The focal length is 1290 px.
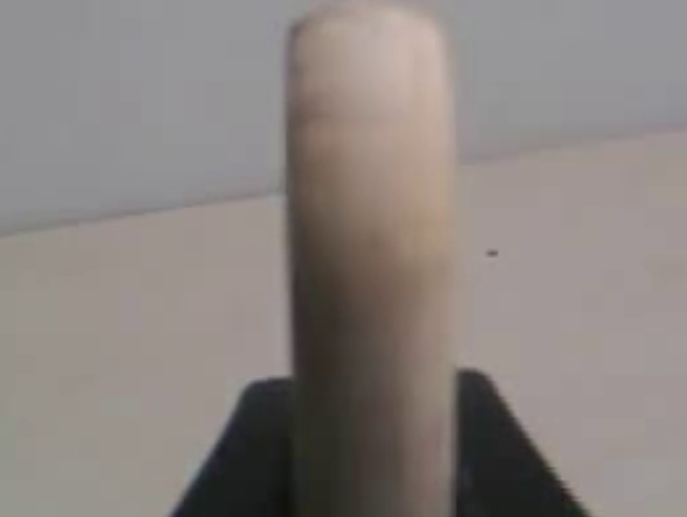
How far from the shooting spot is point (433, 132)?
8.1 cm

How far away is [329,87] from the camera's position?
0.263ft

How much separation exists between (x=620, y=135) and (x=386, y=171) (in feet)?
1.335

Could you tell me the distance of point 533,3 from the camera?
44.5cm

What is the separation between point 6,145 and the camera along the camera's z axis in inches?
19.58

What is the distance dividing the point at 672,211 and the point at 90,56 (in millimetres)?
215

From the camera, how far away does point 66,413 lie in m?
0.415

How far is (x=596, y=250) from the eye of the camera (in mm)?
419

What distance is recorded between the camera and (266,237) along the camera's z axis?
47.3 centimetres

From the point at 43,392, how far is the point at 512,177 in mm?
178

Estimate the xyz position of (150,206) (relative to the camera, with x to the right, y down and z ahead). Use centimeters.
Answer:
(-7.6, -2.1, 50.7)

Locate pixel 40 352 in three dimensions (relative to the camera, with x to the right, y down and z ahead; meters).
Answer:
(-0.103, 0.031, 0.445)

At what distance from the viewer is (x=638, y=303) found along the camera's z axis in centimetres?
39.2

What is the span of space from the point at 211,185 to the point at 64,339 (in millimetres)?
87

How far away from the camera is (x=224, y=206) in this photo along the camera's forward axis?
0.499 m

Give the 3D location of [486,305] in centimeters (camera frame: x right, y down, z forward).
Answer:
(4.5, 1.5, 40.8)

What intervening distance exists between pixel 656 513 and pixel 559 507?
24.3 centimetres
